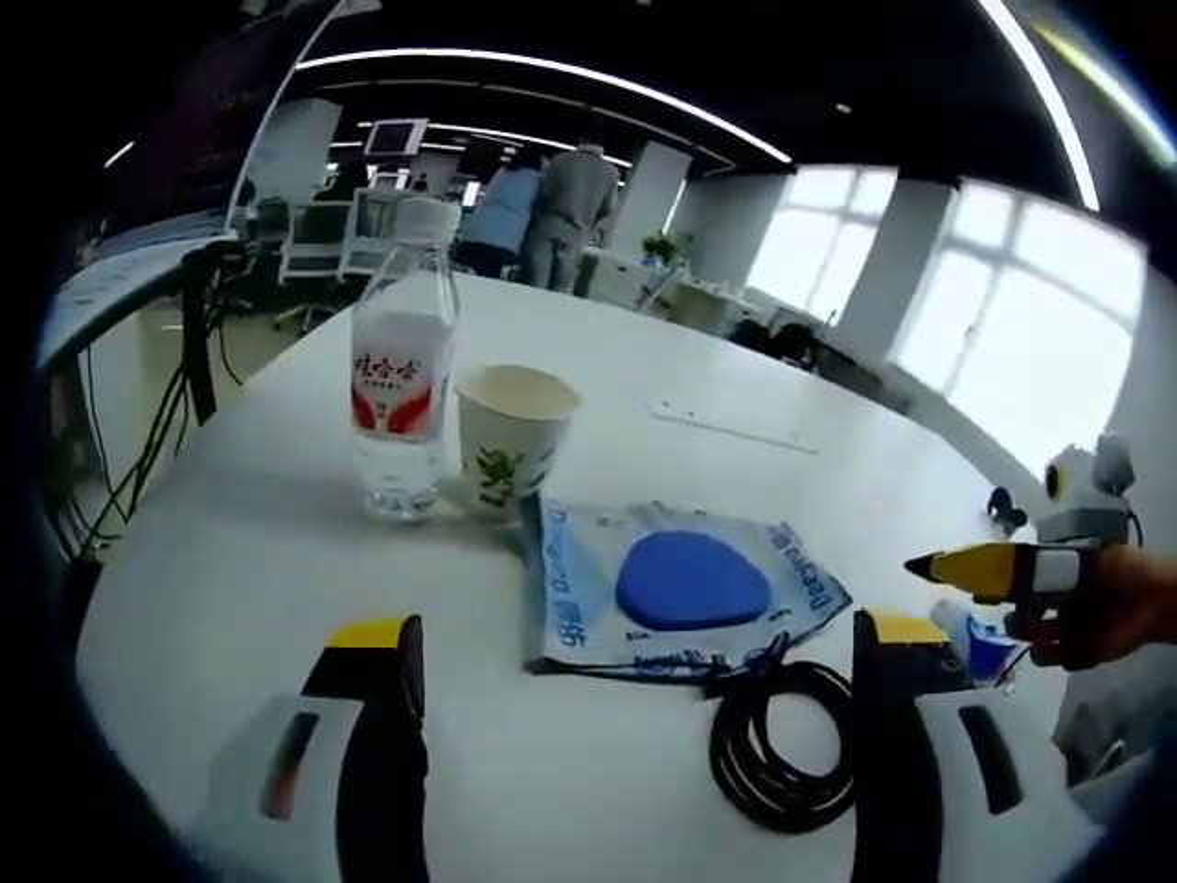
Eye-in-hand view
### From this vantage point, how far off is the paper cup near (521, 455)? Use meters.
0.209 meters

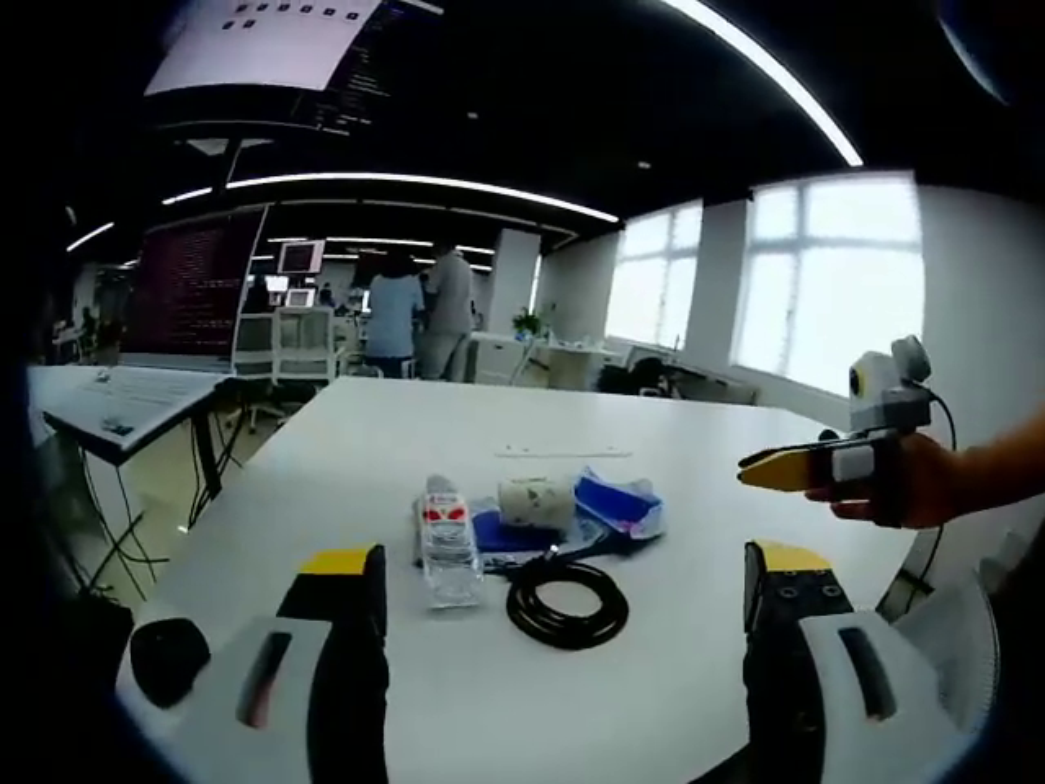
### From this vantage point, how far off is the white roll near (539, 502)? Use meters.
0.372 meters

